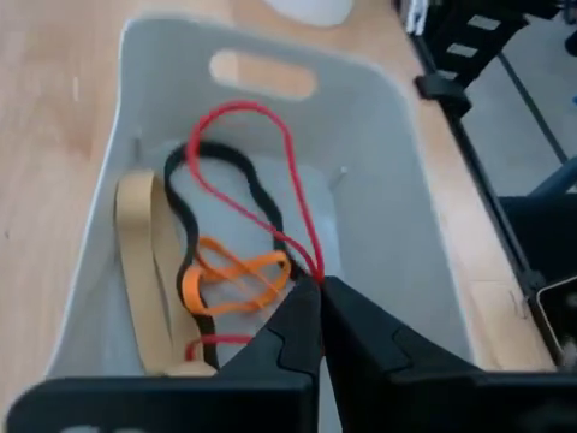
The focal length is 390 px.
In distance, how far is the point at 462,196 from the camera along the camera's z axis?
11.77 inches

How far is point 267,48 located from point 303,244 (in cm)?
10.8

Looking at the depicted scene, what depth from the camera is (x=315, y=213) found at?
0.243m

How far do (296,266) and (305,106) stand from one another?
0.093 metres

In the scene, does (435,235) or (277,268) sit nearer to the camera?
(435,235)

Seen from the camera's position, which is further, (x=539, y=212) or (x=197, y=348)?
(x=539, y=212)

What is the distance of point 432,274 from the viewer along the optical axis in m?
0.159

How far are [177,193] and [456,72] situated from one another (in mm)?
519

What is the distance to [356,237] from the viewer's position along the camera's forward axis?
0.220 metres

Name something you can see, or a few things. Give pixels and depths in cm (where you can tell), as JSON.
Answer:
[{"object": "orange band", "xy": [235, 276]}, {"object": "bin", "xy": [397, 241], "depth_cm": 18.4}, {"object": "black band", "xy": [216, 206]}, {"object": "tan band", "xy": [142, 277]}, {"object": "red band", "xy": [251, 156]}]

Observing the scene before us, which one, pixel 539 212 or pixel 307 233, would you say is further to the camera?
pixel 539 212

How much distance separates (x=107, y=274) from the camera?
17.6 centimetres

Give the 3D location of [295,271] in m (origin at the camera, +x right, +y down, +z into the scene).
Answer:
(0.003, 0.029, 0.207)

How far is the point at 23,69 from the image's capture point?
23.1cm

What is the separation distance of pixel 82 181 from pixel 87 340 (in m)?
0.093

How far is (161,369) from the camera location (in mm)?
166

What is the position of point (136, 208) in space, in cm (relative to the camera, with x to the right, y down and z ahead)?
(-7.0, -0.4, 17.8)

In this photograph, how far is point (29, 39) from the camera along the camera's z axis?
0.803ft
